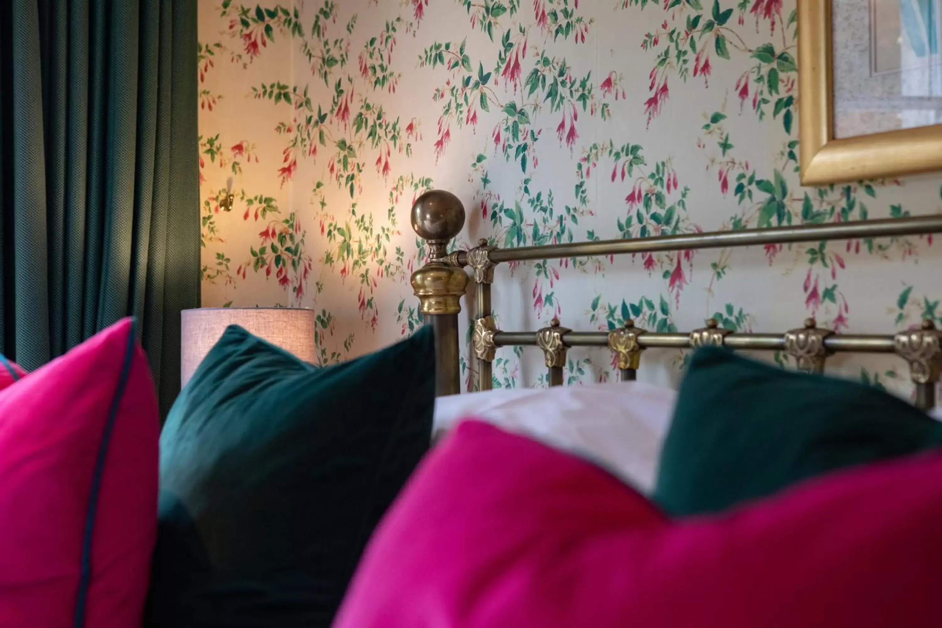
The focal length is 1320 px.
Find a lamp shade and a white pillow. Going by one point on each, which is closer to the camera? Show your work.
Lamp shade: at (253, 322), depth ≈ 277.8 cm
White pillow: at (576, 421), depth ≈ 174.0 cm
Depths: 174.0 < 277.8
Closer to the camera: white pillow
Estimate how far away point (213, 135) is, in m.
3.308
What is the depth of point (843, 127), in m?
2.046
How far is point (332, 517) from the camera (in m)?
1.637
